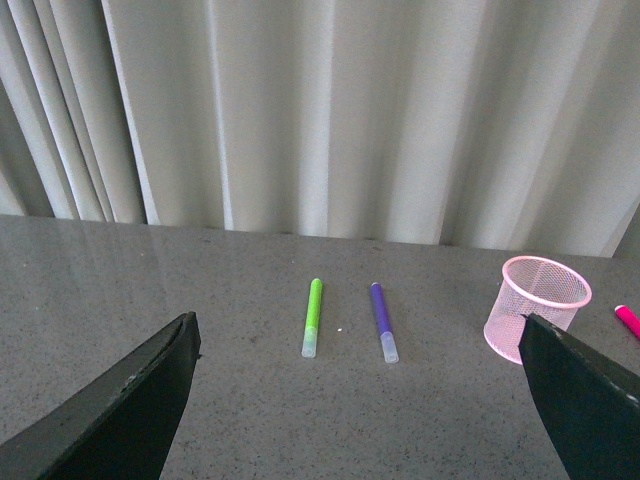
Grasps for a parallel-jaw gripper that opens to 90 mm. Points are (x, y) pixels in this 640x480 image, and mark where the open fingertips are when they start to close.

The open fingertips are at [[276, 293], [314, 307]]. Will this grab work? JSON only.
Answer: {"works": false, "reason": "finger_hits_object"}

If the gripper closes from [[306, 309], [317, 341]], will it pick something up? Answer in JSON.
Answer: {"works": false, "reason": "too_narrow"}

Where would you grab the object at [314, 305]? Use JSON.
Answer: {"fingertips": [[299, 315], [327, 317]]}

